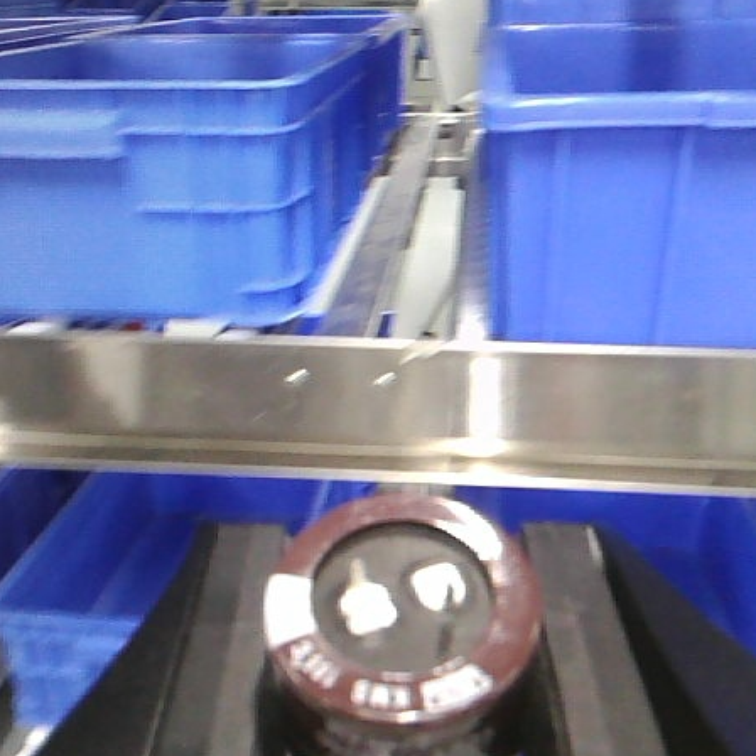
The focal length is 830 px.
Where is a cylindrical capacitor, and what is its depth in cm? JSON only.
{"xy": [404, 603], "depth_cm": 9.0}
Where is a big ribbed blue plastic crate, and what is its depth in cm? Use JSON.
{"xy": [707, 544], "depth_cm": 100.5}
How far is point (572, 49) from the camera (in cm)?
86.1
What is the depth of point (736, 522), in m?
0.955
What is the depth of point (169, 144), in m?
0.510
